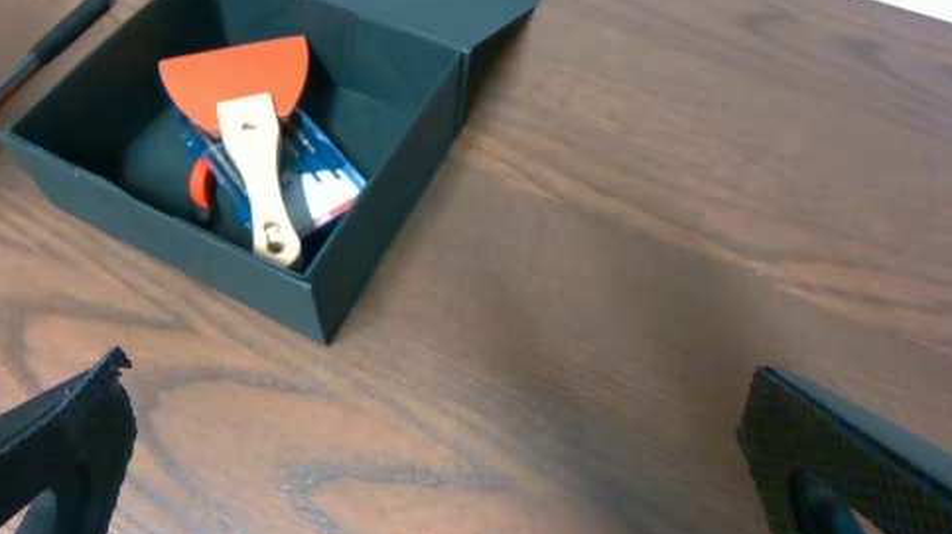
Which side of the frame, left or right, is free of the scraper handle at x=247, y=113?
right

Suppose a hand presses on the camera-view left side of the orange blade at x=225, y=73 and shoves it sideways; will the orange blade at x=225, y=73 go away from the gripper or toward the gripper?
toward the gripper

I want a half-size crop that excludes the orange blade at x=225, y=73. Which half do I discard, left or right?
left

